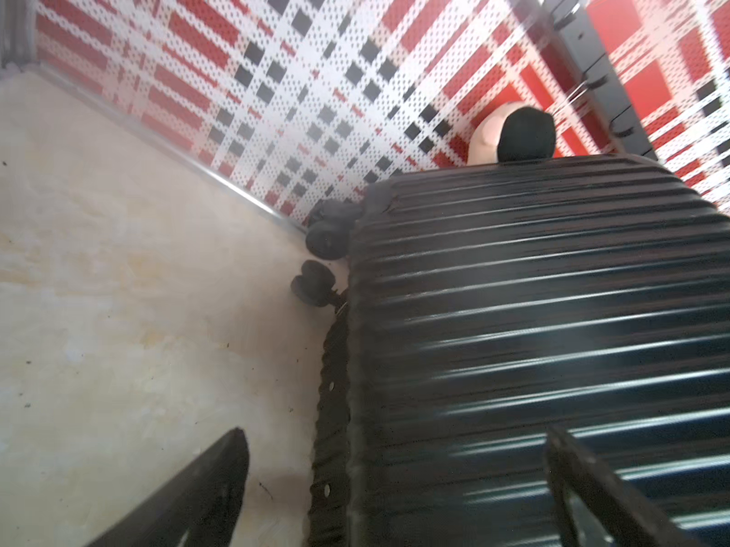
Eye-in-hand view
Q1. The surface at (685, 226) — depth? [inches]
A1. ~8.0 in

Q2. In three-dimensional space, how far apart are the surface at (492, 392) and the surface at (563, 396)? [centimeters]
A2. ~3.6 cm

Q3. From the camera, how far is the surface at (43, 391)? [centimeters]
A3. ~25.8 cm

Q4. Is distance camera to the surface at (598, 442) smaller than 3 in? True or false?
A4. false

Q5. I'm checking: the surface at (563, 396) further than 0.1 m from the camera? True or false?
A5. true

